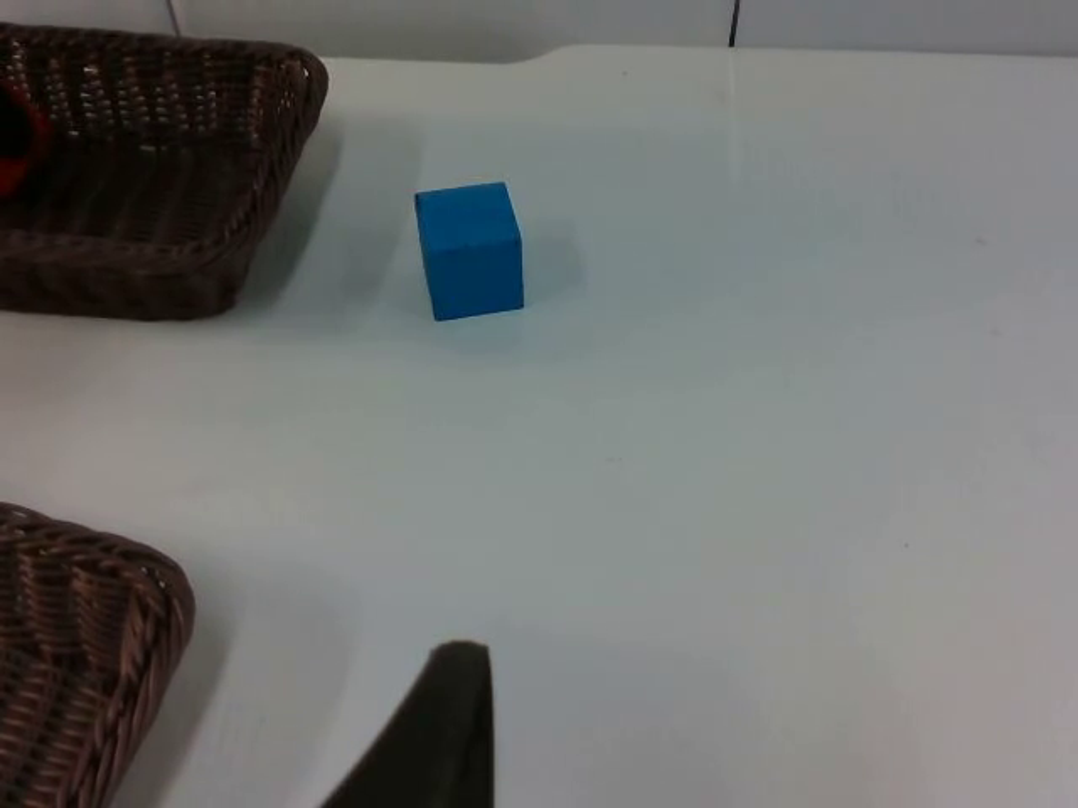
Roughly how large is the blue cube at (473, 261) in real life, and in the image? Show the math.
True span ≈ 6.5 cm
Edge pixels: (463, 188), (481, 313)
Apparent span = √((481 − 463)² + (313 − 188)²) = 126 px
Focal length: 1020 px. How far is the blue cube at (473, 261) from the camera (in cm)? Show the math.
Distance from the camera = focal length × true span / apparent span = 1020 × 6.5 / 126 = 52.6 cm
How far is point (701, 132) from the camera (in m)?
0.656
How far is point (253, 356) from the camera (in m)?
0.533
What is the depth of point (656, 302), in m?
0.555
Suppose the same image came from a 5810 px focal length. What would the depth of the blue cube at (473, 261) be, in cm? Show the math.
Distance from the camera = focal length × true span / apparent span = 5810 × 6.5 / 126 = 299.7 cm
